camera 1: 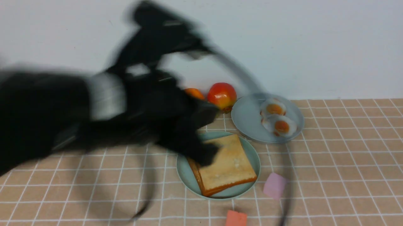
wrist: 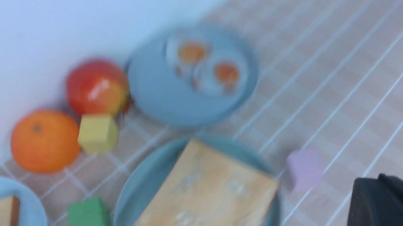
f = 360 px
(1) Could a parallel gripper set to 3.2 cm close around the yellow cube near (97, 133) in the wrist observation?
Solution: No.
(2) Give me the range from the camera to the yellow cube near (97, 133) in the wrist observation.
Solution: Around 43.6 cm.
